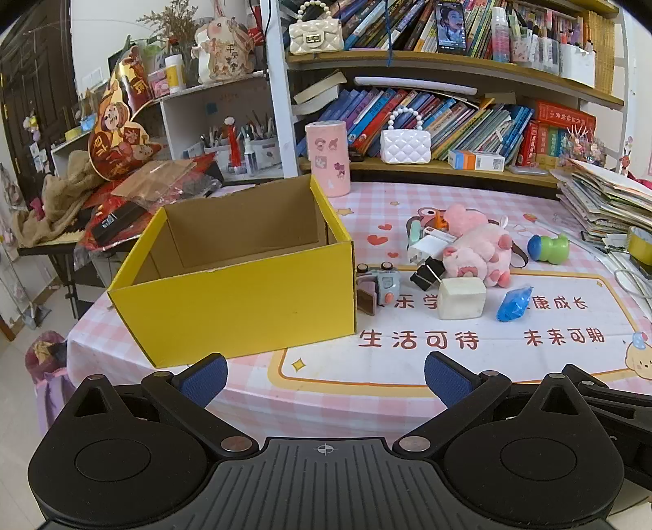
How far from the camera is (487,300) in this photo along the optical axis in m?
0.369

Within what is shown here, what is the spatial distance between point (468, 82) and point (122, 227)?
98.4cm

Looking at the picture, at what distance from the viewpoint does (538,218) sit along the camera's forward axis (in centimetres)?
55.3

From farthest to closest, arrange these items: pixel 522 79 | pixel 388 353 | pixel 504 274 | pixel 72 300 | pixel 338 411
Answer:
pixel 72 300 > pixel 522 79 > pixel 504 274 > pixel 388 353 > pixel 338 411

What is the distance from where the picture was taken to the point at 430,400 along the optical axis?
268 millimetres

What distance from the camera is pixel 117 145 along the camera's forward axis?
29.24 inches

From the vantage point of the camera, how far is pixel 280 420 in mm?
296

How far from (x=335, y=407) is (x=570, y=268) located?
0.458 m

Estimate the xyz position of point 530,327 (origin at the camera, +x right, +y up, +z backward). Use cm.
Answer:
(25.7, -5.7, -32.0)

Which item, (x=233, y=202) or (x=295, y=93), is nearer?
(x=233, y=202)

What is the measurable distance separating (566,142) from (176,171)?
109.9cm

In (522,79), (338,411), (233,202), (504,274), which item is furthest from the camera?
(522,79)

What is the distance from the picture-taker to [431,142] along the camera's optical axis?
2.375ft

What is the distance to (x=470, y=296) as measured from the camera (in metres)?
0.327

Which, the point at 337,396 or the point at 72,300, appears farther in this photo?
the point at 72,300

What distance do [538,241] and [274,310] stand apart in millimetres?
420

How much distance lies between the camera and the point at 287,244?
50.6 cm

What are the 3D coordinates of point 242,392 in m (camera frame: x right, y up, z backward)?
(-0.088, -0.115, -0.292)

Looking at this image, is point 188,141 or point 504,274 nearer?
point 504,274

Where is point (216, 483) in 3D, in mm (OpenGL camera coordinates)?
(-21, -39, -46)

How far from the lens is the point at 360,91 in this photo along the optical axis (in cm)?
68.9

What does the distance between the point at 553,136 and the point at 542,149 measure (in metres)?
0.063

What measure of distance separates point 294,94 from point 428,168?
0.407m
